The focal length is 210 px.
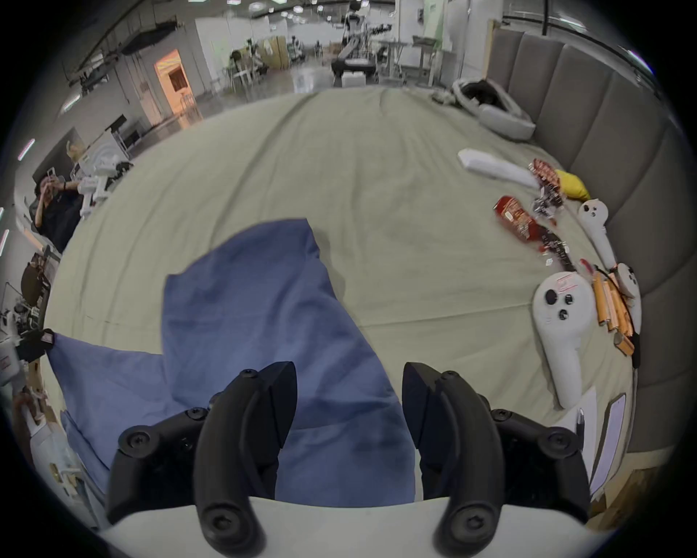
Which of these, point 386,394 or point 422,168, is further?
point 422,168

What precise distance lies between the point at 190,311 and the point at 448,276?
245 mm

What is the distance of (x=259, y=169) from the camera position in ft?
0.850

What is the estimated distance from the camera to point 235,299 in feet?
0.542

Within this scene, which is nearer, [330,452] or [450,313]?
[330,452]

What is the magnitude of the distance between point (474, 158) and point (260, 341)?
0.348m

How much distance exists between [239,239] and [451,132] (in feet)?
1.305

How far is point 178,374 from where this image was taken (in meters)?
0.136

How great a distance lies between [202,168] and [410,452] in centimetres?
49.3

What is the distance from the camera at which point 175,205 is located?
0.245m

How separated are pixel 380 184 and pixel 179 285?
0.252 meters

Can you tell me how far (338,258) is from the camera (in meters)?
0.183

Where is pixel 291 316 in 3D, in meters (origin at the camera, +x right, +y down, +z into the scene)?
(-0.045, 0.029, 0.157)

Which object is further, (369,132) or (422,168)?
(369,132)

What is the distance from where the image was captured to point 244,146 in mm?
306

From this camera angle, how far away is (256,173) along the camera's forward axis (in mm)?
255

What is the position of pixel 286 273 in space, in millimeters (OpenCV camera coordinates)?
(-52, -5, 171)

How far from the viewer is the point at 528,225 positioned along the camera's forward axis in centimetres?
18.4

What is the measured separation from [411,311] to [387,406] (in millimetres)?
75

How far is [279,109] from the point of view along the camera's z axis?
0.399 m

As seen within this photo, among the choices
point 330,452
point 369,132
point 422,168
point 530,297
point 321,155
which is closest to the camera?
point 330,452

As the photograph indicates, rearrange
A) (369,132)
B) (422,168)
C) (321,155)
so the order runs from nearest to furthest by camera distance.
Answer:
(422,168)
(321,155)
(369,132)

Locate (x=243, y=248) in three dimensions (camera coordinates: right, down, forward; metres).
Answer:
(-0.100, -0.030, 0.181)
